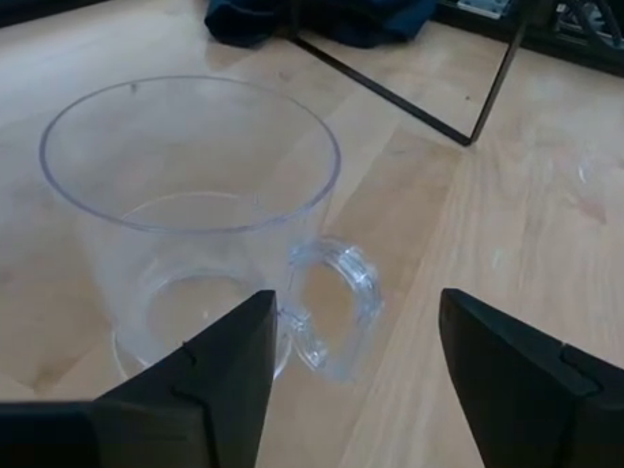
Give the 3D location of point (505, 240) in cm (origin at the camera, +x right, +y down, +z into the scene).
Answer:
(10.5, 0.3, 23.7)

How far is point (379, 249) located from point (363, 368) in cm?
6.8

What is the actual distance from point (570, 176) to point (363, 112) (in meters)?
0.15

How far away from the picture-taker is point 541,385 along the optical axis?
2.56 inches

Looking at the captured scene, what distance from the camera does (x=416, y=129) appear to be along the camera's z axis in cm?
31.8

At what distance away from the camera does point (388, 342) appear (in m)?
0.18

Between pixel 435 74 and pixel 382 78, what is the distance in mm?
62

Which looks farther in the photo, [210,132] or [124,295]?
[210,132]

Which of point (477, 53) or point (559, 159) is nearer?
point (559, 159)

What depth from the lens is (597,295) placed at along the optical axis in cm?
21.4

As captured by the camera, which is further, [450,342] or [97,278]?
[97,278]

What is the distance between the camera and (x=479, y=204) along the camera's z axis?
0.26 m

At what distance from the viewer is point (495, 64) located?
0.46 meters

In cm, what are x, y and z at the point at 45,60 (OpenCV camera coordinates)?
(-19.2, -12.5, 31.8)

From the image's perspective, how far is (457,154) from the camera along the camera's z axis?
301 mm

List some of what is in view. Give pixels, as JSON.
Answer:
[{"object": "tiny clear glass", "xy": [201, 231]}]

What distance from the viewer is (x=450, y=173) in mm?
281

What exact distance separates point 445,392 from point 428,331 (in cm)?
2.8
